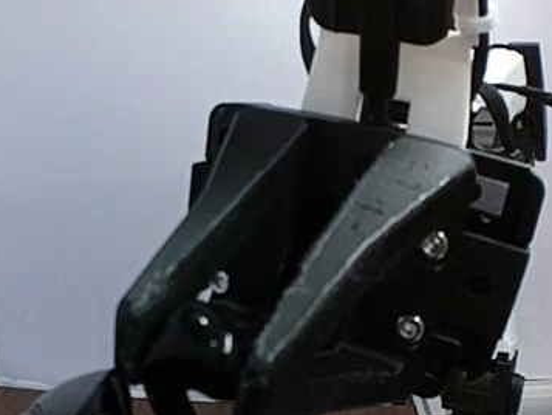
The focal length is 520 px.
(1) Relative to the black earbud at <206, 342>, how far back does the surface at <265, 157> sit in cm? Roughly is fine. Reply in plain English.
Solution: 4 centimeters.
(2) At what distance from the camera does the surface at <441, 315> appear in cm? Roughly is fine. Reply in plain English.
Solution: 12 centimeters from the camera.
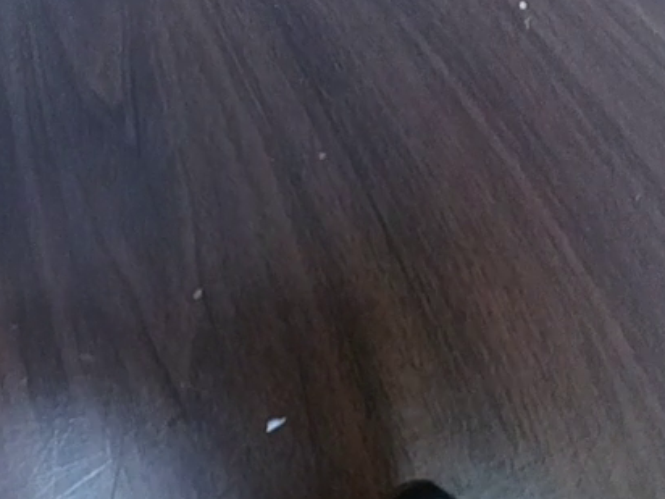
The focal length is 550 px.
(3) At what distance from the camera does the surface at <439, 323> appear in cm? Roughly is fine. Reply in plain English.
Solution: 13 centimeters from the camera.
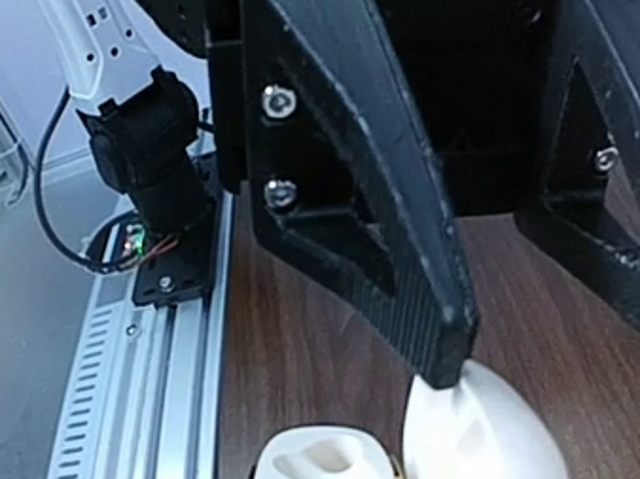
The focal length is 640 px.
(4) At what distance from the camera does the surface at <284, 425> appear in cm? Roughly is fine. Reply in plain English.
Solution: 38 centimeters from the camera.
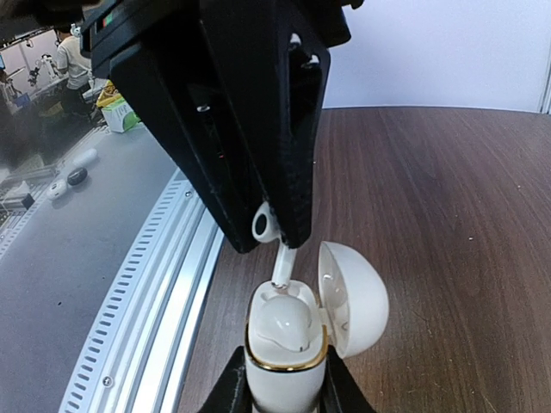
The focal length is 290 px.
(5) At what distance from the camera does the surface at <245, 298> appear in cm? Roughly is fine. Reply in plain English.
Solution: 27 centimeters from the camera.
